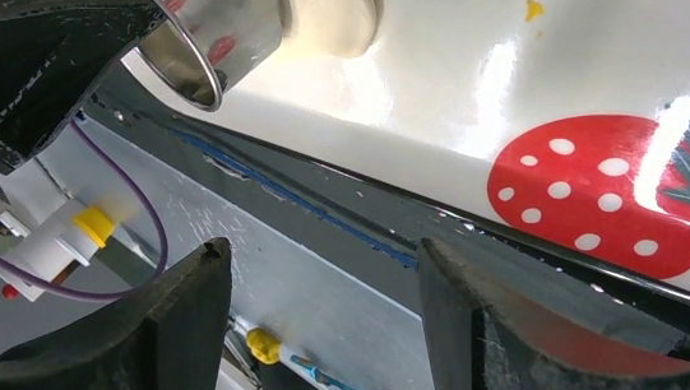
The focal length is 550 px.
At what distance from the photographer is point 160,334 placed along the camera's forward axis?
0.285 feet

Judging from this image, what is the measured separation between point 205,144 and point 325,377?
0.383 m

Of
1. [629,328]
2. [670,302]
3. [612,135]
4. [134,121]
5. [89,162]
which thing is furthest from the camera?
[89,162]

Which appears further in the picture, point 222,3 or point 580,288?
point 580,288

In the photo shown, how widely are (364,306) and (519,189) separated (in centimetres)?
22.5

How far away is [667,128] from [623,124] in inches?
0.45

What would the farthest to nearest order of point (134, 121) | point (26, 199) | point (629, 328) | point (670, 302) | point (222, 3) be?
point (26, 199)
point (134, 121)
point (629, 328)
point (670, 302)
point (222, 3)

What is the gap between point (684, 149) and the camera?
0.154 metres

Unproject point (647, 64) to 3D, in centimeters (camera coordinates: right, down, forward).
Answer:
(7.7, -3.4, 14.2)

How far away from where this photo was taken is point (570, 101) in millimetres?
165

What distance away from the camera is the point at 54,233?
0.847m

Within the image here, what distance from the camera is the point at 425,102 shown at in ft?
0.668

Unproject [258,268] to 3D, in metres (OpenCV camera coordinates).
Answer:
(-0.080, 0.067, 0.507)

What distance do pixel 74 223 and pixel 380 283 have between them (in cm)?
65.1

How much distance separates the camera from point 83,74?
0.661ft

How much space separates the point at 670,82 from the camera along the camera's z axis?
0.142 metres

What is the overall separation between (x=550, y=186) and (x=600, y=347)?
12.8 cm

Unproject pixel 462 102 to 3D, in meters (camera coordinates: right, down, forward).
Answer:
(0.041, -0.032, 0.193)

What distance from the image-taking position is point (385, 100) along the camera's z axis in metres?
0.216

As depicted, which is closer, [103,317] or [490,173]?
[103,317]

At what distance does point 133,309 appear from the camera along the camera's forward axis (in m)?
0.093

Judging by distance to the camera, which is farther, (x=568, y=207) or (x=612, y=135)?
(x=568, y=207)

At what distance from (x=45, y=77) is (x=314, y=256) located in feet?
0.788
